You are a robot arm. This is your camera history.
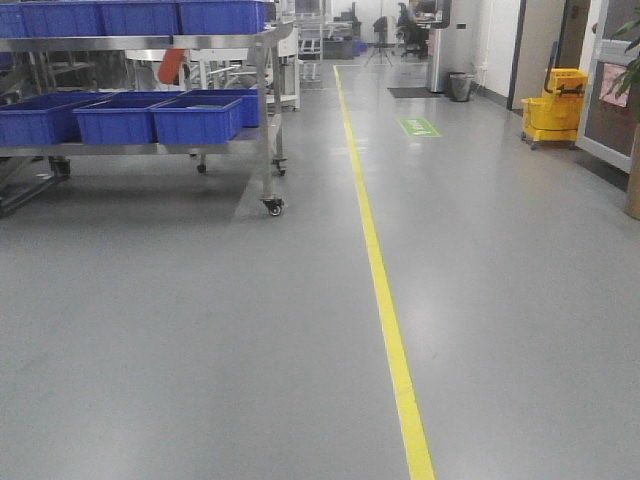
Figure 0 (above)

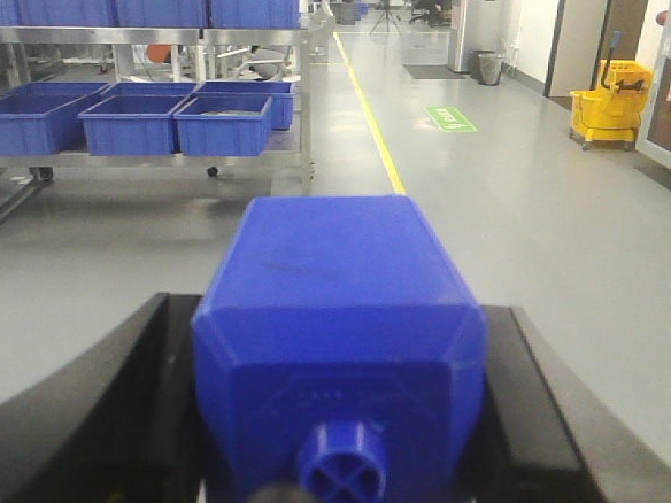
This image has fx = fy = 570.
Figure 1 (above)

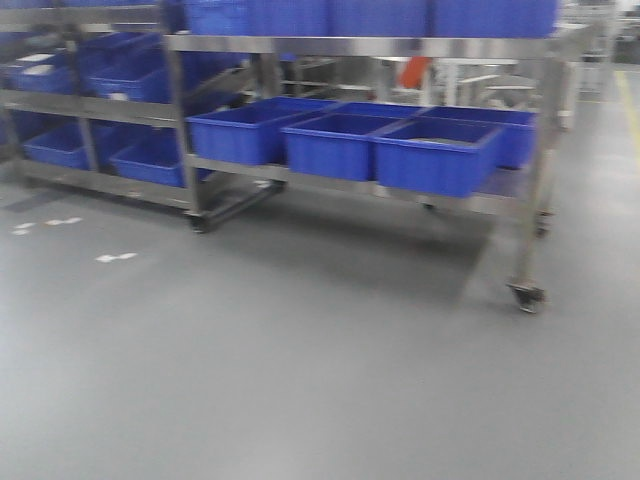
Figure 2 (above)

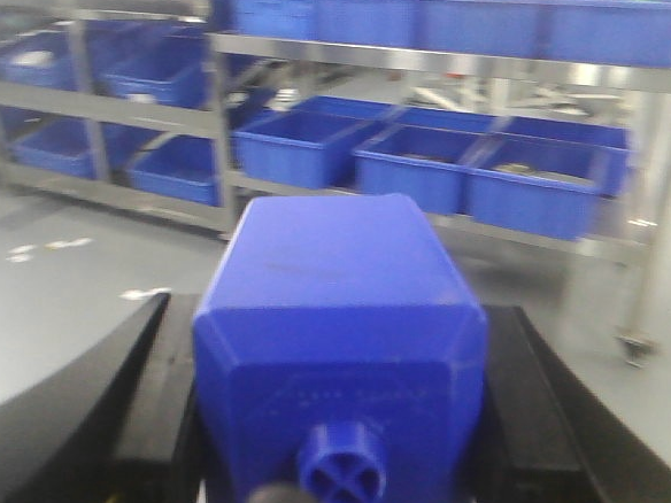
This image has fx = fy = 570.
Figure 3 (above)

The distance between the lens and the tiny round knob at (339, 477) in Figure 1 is eight centimetres.
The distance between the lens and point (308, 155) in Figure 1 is two hundred thirty-three centimetres.
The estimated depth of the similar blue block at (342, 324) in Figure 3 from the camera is eight centimetres.
